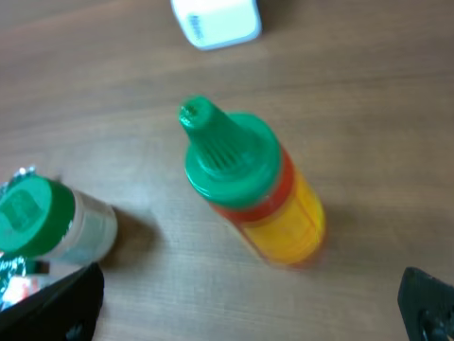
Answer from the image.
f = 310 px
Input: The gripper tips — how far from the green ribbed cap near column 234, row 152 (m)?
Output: 0.051
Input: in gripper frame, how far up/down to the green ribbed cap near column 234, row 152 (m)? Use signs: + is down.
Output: -0.026
